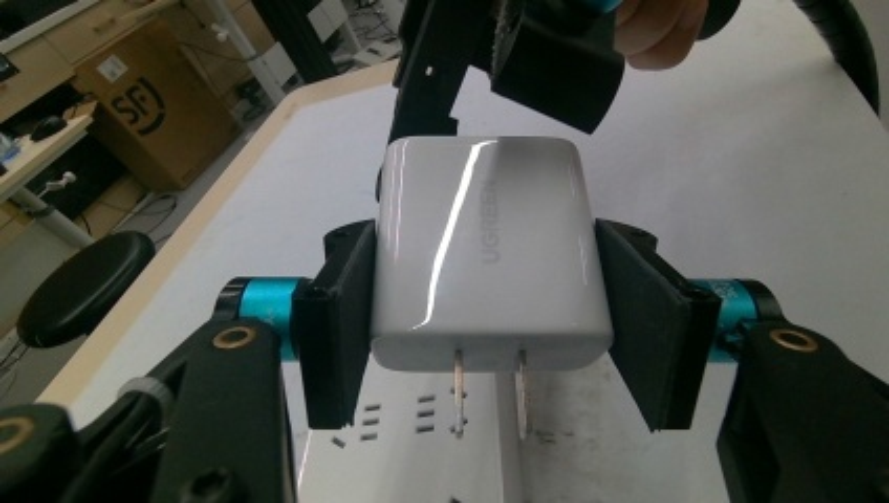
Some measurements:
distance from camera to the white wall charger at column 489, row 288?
About 92 mm
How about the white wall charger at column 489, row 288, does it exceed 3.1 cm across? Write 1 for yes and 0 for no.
1
